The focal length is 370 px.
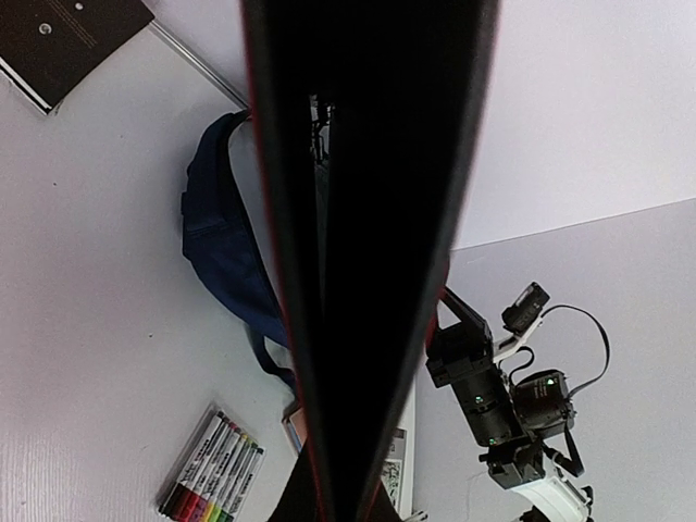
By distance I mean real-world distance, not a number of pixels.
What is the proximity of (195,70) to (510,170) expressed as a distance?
2.103 feet

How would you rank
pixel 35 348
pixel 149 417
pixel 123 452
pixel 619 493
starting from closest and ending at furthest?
1. pixel 35 348
2. pixel 123 452
3. pixel 149 417
4. pixel 619 493

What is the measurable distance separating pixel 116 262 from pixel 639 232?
1.146m

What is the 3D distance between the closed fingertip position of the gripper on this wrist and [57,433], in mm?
303

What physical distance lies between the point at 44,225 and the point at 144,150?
15.4cm

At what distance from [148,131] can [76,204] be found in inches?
5.38

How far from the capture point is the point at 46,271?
262 millimetres

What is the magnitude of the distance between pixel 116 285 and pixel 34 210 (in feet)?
0.371

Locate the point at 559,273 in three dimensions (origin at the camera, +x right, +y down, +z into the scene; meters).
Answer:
(0.596, 0.052, 0.879)

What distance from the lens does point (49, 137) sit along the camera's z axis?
0.904ft

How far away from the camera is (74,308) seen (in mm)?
281

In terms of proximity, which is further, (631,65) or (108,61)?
(631,65)

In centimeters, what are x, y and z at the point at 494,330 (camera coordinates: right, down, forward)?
(41.8, 20.3, 92.3)

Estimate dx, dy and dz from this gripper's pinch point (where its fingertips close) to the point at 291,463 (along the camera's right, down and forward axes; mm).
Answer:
(-69, 255, 388)

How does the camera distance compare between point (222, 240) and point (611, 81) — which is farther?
point (611, 81)

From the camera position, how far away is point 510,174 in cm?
73.9

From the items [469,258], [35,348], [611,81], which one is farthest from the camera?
[469,258]

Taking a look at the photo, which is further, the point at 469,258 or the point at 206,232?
the point at 469,258

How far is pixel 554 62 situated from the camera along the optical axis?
469 mm

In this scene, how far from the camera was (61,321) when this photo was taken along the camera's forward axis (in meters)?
0.266

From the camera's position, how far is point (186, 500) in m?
0.314

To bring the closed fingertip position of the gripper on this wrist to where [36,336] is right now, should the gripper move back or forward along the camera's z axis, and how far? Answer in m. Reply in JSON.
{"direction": "forward", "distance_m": 0.148}

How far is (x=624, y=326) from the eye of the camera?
728mm

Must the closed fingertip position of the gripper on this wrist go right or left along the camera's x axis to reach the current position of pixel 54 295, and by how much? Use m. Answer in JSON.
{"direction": "left", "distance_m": 0.257}

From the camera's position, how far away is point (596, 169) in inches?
26.96

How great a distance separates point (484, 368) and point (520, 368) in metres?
0.608

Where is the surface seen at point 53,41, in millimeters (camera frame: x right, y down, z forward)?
(-297, -222, 262)
